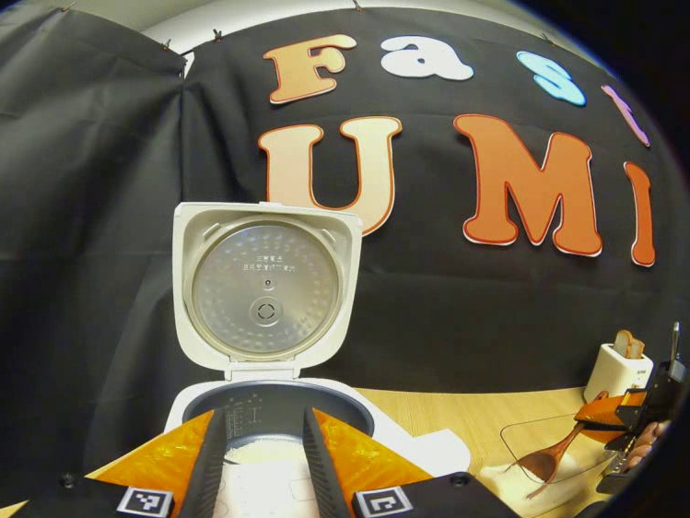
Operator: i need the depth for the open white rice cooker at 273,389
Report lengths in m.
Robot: 0.361
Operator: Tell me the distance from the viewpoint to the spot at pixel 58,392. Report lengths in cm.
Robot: 33.8
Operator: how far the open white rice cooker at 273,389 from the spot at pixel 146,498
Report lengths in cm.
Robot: 34.8
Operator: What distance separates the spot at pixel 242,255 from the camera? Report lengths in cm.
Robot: 35.3
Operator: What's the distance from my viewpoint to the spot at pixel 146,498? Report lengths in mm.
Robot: 40
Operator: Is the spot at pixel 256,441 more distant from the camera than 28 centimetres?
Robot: Yes
